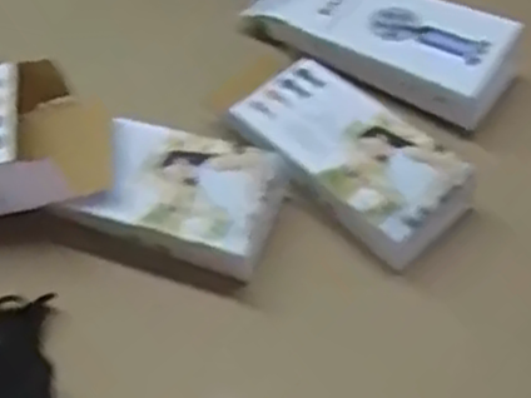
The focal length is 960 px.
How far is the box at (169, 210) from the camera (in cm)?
78.0
